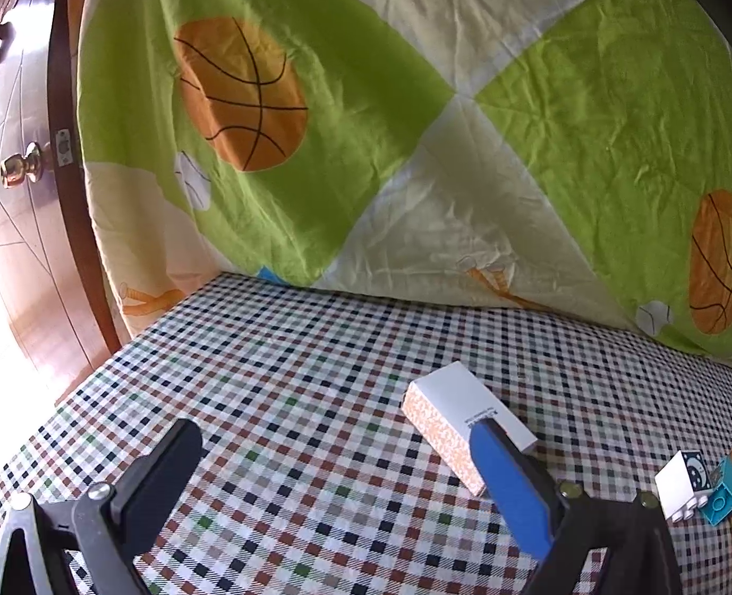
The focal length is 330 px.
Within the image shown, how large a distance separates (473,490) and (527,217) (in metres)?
0.225

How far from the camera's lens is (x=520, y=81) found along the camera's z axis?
18.9cm

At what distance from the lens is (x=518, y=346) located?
268 mm

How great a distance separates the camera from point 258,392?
20.7cm

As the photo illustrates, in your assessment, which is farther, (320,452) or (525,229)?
(525,229)

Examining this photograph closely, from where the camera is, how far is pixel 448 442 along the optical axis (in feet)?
0.531

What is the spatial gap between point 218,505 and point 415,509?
0.339ft

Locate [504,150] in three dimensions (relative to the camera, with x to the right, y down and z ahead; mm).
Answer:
(117, -124, 235)

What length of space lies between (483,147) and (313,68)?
0.153 metres

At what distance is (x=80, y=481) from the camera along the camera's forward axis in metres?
0.116

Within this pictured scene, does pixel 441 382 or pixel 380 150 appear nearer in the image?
pixel 441 382

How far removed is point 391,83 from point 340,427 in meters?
0.261

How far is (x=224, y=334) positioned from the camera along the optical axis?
0.863 feet

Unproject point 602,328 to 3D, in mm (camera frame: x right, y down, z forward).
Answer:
(274, 27, 301)

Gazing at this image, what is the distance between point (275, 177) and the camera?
0.854 ft

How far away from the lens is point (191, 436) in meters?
0.089
